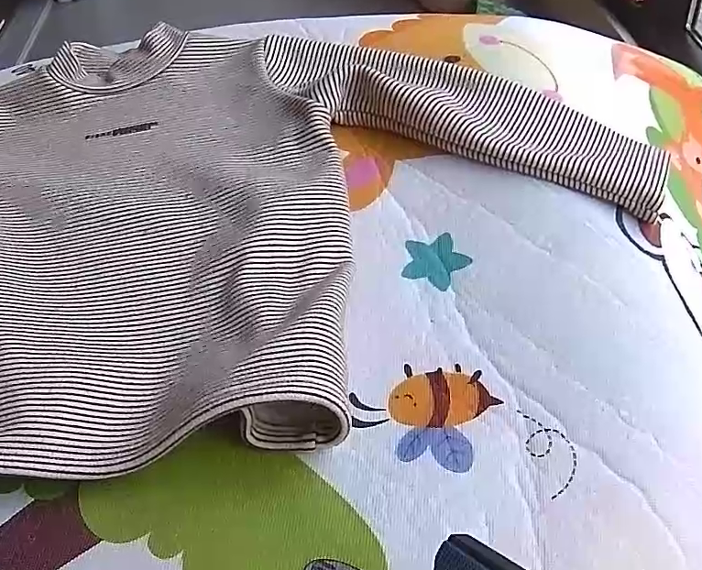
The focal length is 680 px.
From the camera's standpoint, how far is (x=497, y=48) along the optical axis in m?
0.57

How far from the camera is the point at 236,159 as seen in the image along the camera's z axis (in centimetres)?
47.2

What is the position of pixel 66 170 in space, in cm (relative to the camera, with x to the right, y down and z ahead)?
(-21.0, -9.1, 47.8)

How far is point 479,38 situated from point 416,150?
6.72 inches

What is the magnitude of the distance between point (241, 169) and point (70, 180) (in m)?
0.13

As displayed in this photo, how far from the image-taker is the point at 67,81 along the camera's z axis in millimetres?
524

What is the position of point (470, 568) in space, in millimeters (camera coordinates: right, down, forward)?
(23, 49, 114)

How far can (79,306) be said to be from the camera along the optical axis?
39.7 cm

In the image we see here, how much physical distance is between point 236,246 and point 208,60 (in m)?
0.22

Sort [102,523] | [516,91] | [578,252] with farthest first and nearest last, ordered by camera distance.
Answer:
[516,91], [578,252], [102,523]

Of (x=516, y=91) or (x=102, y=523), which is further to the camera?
(x=516, y=91)

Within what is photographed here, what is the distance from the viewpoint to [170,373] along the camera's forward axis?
363 millimetres

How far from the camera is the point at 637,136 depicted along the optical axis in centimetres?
62.3

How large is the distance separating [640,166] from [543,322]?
0.16 m

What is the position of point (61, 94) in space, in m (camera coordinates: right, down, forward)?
(-0.233, -0.166, 0.519)

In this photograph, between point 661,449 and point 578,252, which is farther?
point 578,252

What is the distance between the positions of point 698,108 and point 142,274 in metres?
0.66

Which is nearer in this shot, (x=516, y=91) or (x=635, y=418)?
(x=635, y=418)

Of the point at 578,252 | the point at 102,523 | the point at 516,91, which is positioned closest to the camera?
the point at 102,523

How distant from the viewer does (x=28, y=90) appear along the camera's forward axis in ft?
1.71

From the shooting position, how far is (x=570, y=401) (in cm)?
35.3

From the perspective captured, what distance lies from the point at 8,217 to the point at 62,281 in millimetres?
84

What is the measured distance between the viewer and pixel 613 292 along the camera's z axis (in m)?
0.40
